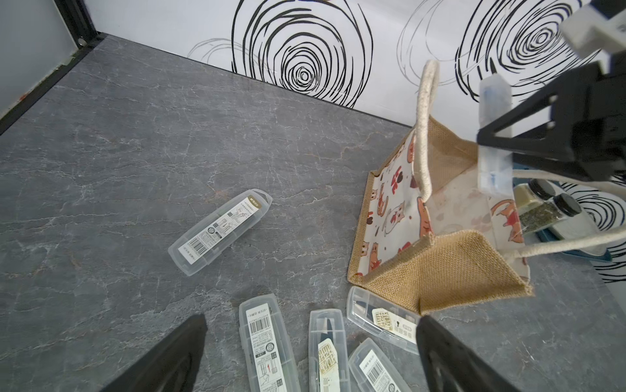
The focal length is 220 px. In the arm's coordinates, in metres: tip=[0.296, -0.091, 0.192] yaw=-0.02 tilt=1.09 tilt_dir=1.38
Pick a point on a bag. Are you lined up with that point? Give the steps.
Bag: pixel (427, 278)
Where the gripper would land if lowered vertically: (260, 342)
Gap right in the image ≈ 0.209 m
Gap up in the image ≈ 0.070 m
Image right, in the arm's axes = (cos(yaw), sin(yaw)) = (cos(-0.02), sin(-0.02)) = (1.000, -0.020)
Image up, in the arm's axes = (-sin(yaw), cos(yaw)) = (0.020, 1.000)
Move = gap right * image right + gap up * image up = 0.209 * (1.000, -0.020) + 0.070 * (0.020, 1.000) = (0.210, 0.066) m
Target = tip + move = (0.296, -0.091) + (0.210, 0.066) = (0.506, -0.025) m
Distance to move = sqrt(0.210^2 + 0.066^2) = 0.220 m
Lined up (within 0.02 m)? 0.220 >= 0.02, so no
